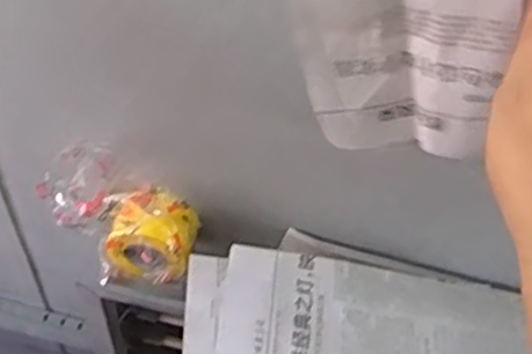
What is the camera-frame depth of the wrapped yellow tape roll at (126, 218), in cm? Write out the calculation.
Edge pixels: (44, 174), (186, 271)
Actual size parallel to the image plane ≈ 15.4 cm
Apparent size = √((186 - 44)² + (271 - 174)²) = 172 px
Focal length ≈ 740 px
Distance from the camera = focal length × actual size / apparent size = 740 × 15.4 / 172 = 66.3 cm
